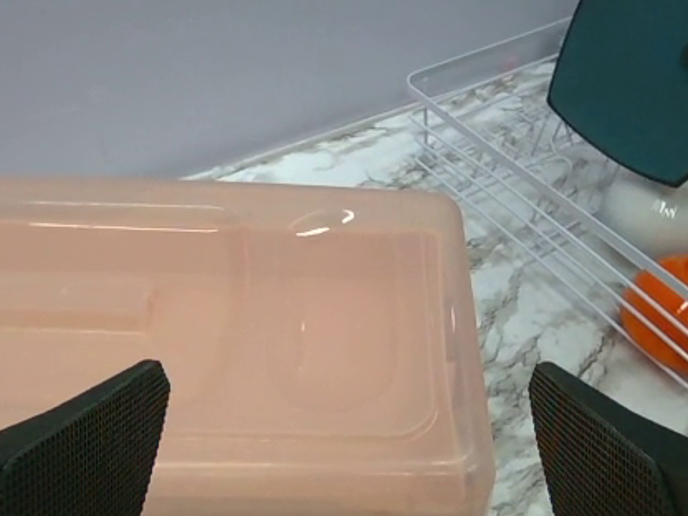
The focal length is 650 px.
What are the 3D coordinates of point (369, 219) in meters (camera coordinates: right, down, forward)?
(0.015, -0.021, 0.362)

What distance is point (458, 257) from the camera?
353mm

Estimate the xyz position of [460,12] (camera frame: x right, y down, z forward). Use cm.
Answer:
(14.1, -29.6, 79.2)

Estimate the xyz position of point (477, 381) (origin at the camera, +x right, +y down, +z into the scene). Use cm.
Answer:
(6.3, 5.8, 30.1)

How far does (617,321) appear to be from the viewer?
1.905 feet

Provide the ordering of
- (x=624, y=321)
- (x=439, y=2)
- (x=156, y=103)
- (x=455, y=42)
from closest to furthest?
1. (x=624, y=321)
2. (x=156, y=103)
3. (x=439, y=2)
4. (x=455, y=42)

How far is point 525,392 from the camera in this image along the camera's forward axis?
20.84 inches

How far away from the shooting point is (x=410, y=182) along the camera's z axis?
720 mm

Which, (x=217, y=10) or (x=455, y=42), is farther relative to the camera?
(x=455, y=42)

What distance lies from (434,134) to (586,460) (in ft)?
2.20

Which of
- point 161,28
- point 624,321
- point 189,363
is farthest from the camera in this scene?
point 161,28

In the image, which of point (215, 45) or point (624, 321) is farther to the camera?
point (215, 45)

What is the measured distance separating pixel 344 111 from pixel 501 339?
0.36m

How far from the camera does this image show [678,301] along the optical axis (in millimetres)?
502

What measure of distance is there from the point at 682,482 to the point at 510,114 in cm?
78.9

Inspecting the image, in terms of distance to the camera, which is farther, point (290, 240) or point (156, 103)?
point (156, 103)

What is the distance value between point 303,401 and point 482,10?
0.67 m

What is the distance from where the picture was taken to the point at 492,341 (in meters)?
0.57

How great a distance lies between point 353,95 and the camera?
2.565ft

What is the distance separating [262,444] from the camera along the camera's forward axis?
26.7cm

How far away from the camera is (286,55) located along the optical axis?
0.70 metres

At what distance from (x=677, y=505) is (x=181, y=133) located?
671mm

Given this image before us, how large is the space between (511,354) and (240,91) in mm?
390
